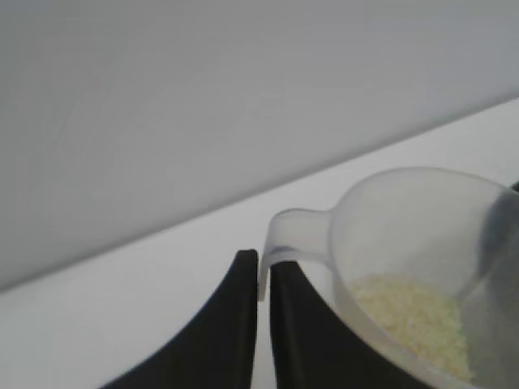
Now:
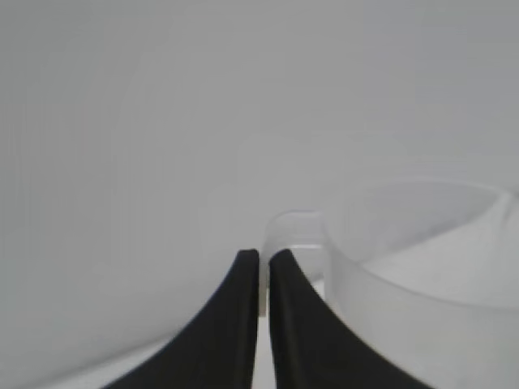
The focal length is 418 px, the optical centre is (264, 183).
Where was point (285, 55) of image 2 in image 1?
out of view
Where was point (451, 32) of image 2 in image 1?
out of view
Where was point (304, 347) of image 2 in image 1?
on the gripper
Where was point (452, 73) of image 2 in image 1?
[355, 16]
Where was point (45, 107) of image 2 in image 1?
out of view
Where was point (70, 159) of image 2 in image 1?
out of view
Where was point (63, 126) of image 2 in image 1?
out of view
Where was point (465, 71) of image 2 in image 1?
[365, 17]
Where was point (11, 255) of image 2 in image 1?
out of view
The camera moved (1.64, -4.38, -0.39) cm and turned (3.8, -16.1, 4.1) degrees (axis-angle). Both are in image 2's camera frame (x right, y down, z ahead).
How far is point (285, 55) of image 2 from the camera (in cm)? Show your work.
Match in image 1: out of view, so can't triangulate
Depth by eye: about 33.3 cm
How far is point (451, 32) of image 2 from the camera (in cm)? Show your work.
Match in image 1: out of view, so can't triangulate
Depth by eye: about 35.8 cm
